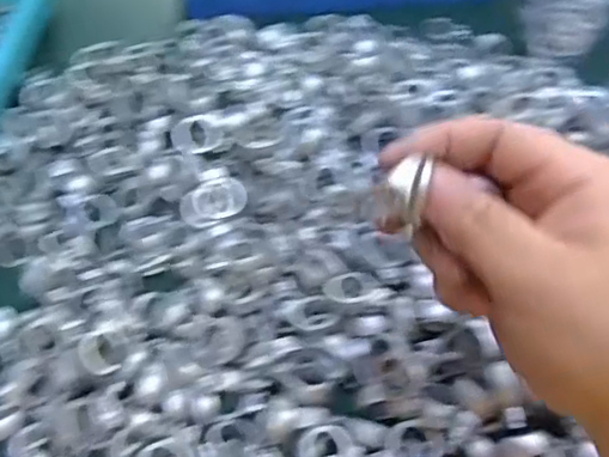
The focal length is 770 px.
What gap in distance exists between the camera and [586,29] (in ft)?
1.981

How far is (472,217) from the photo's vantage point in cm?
25.4

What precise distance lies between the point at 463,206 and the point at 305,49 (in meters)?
0.289

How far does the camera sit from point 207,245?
0.475 m

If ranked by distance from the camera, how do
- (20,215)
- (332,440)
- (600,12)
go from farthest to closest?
(600,12) → (20,215) → (332,440)

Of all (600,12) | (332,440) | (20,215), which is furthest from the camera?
(600,12)

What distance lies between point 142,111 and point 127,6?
33.3cm

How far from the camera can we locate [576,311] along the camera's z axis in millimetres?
242

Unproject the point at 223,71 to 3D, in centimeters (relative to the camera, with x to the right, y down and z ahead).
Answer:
(-5.7, -11.0, 54.2)

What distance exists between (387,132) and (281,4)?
226 millimetres

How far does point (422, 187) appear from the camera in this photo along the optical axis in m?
0.257

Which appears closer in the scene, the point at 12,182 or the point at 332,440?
the point at 332,440

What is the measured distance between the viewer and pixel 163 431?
0.406 meters

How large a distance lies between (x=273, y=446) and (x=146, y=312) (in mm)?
111

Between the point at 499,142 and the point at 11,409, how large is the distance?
299 millimetres

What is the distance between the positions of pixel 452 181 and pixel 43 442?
0.276m

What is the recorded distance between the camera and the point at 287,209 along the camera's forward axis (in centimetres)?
47.8

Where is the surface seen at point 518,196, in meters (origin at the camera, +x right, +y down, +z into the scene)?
(0.072, -0.011, 0.267)

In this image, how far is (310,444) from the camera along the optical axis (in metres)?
0.394

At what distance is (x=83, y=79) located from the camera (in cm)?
56.5

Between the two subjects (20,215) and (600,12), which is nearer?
(20,215)

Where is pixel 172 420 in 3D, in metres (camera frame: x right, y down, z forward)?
(-0.071, 0.103, 0.409)

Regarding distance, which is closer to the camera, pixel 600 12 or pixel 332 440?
pixel 332 440
